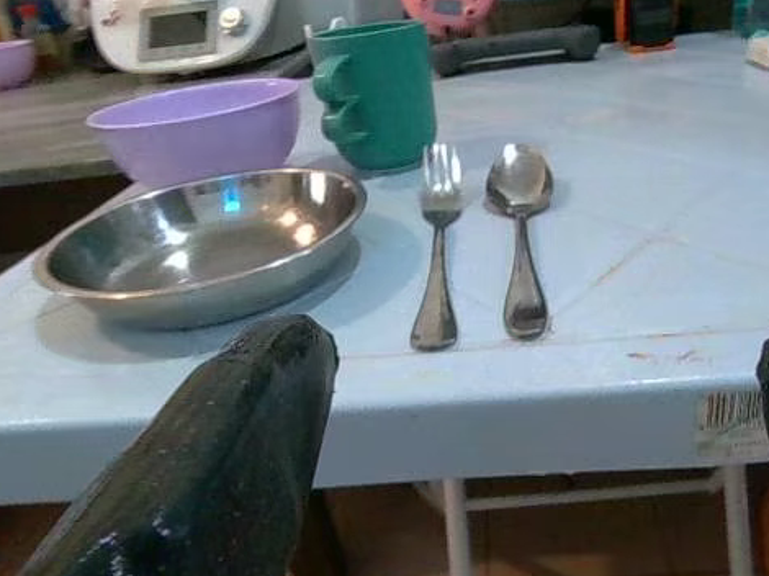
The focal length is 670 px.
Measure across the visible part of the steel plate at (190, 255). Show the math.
Real size ≈ 13.9 cm
Edge pixels: (45, 287), (357, 219)
Size in pixels = √((357 − 45)² + (287 − 219)²) = 319 px
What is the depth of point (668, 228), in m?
0.351
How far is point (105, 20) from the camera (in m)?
0.946
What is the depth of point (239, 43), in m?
0.913
